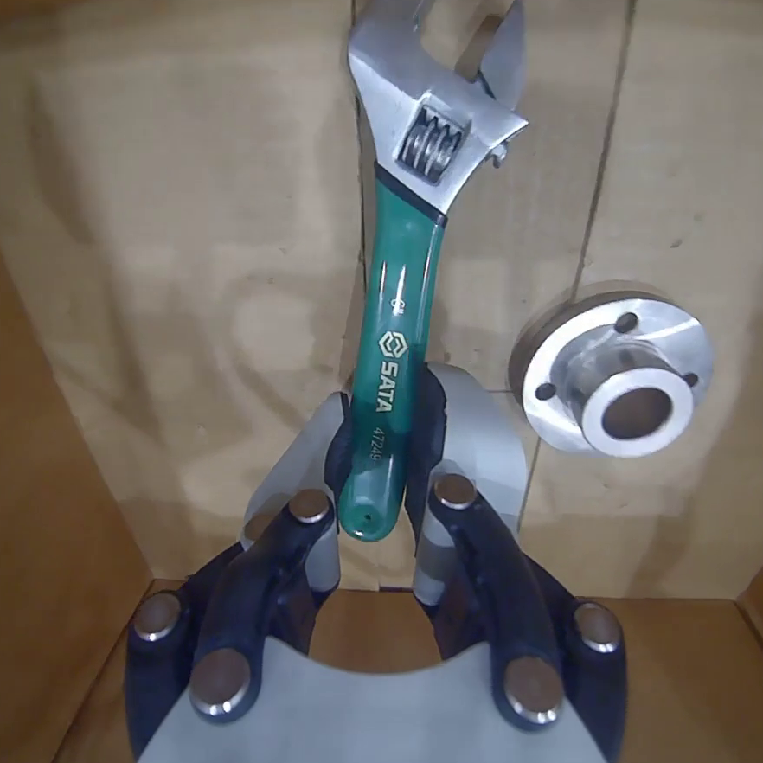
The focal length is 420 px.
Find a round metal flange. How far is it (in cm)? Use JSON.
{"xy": [615, 373], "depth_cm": 11.5}
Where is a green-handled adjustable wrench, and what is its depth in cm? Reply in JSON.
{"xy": [434, 122], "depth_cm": 9.3}
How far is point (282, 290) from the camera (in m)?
0.129
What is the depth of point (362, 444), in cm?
12.5
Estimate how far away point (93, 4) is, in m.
0.093
